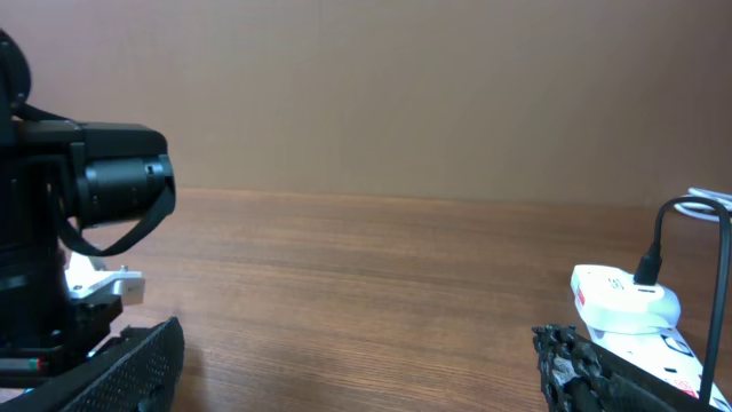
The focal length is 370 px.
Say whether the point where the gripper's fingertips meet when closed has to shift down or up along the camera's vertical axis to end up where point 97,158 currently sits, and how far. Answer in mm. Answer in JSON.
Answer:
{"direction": "up", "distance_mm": 65}

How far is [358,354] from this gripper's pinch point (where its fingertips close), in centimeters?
25.9

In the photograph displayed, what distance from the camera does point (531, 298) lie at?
389mm

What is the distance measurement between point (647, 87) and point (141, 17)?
77.4cm

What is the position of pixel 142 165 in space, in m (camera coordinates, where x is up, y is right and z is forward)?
(0.027, -0.151, 0.254)

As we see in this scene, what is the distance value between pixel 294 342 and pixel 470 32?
17.99 inches

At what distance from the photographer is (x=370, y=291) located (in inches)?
16.33

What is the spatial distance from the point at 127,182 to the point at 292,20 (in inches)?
16.30

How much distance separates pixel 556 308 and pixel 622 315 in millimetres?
81

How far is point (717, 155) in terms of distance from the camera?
508 millimetres

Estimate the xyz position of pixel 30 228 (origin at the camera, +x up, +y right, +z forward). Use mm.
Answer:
(-14, -197, 217)

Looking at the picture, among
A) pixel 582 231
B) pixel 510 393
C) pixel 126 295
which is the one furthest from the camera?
pixel 582 231

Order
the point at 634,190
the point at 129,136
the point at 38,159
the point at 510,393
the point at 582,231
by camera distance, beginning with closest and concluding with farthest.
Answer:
the point at 38,159
the point at 129,136
the point at 510,393
the point at 582,231
the point at 634,190

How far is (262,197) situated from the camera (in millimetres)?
670

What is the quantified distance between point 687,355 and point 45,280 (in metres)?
0.459

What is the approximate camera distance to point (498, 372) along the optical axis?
30.7 cm

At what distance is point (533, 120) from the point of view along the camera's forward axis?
543 mm

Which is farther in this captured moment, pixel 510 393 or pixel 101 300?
pixel 510 393

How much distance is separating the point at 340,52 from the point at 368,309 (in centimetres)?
38.6

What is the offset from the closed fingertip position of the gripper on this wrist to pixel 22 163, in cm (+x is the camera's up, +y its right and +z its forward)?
(5.9, -19.4, 11.5)

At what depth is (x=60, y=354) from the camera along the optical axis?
0.218 metres

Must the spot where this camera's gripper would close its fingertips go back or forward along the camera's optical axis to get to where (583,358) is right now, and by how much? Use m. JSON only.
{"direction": "back", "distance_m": 0.018}

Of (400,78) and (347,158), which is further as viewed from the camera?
(347,158)

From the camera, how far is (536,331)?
342 mm

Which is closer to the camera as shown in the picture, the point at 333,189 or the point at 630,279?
the point at 630,279

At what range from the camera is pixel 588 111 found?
0.521 metres

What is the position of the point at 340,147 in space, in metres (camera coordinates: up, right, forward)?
(0.098, -0.037, 0.628)
